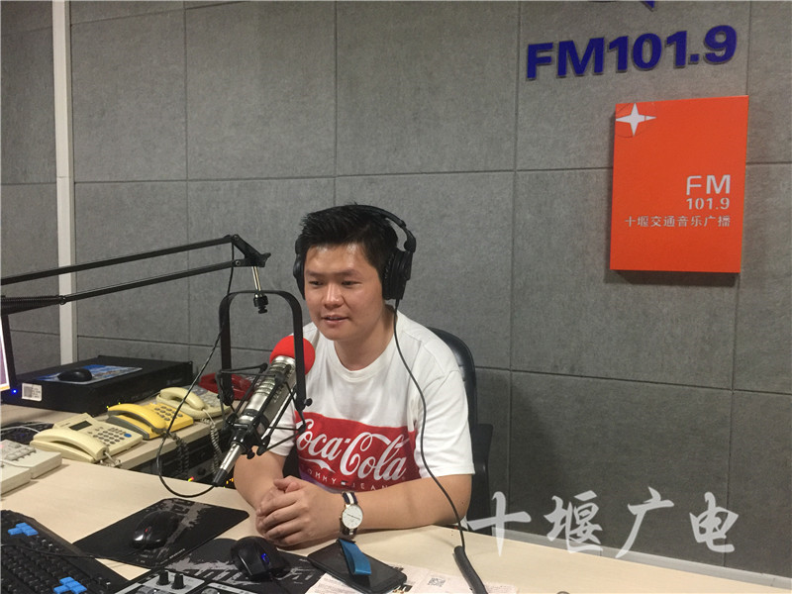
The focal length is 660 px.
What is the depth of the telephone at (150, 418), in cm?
182.6
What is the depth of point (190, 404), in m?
1.990
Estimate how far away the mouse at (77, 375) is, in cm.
197.9
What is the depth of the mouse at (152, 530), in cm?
114.4
